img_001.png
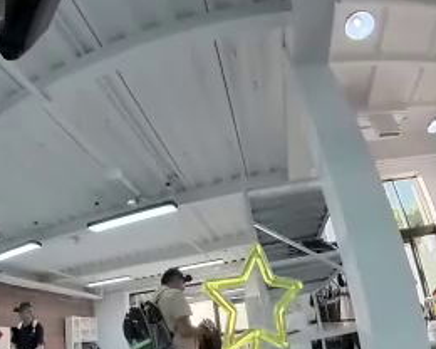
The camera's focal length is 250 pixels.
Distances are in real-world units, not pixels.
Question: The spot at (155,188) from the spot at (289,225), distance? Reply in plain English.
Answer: ~180 cm

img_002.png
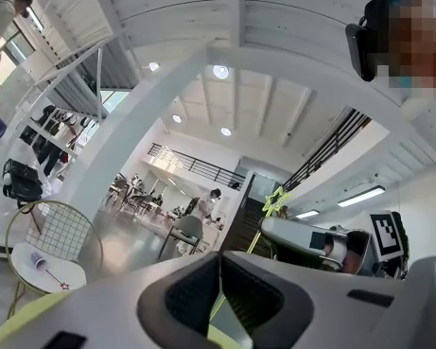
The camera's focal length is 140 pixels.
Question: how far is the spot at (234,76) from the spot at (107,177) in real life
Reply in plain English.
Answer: Looks like 571 cm.

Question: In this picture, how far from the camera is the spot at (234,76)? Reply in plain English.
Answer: 489 cm from the camera.

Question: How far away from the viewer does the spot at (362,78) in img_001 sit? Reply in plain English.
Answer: Estimated at 538 cm.

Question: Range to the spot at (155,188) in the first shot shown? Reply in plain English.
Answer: Looks like 311 cm.

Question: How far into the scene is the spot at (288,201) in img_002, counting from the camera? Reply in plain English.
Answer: Depth: 406 cm.

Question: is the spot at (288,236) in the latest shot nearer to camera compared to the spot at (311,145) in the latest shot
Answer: yes

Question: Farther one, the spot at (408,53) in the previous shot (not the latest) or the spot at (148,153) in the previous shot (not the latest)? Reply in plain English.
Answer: The spot at (408,53) in the previous shot (not the latest) is further away.

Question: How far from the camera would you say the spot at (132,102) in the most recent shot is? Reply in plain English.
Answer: Its depth is about 89 cm.

